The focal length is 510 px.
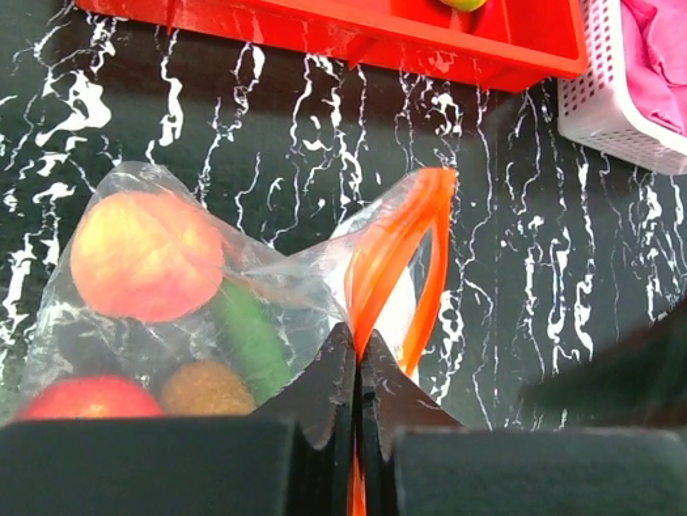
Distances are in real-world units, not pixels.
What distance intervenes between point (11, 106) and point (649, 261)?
62.7 cm

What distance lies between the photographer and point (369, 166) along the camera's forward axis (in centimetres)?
43.3

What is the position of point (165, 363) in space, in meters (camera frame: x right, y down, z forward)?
(-0.113, 0.068, 0.329)

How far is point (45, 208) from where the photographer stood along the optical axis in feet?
1.060

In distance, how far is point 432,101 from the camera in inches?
18.81

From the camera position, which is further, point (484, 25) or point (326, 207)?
point (484, 25)

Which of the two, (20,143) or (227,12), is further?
(227,12)

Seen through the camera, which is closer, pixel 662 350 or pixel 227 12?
pixel 662 350

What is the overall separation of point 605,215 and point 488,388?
0.847ft

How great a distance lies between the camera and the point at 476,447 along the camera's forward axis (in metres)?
0.033

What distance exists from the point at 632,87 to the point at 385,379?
0.502 m

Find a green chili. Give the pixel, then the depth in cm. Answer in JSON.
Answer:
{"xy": [251, 339], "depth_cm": 35.2}

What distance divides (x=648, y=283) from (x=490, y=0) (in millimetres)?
361

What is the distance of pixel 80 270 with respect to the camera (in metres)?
0.320

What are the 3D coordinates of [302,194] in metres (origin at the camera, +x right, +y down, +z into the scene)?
(-0.031, -0.049, 0.401)

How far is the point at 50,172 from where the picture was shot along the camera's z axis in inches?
12.94

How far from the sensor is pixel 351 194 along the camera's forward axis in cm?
42.0

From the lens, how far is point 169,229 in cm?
34.5
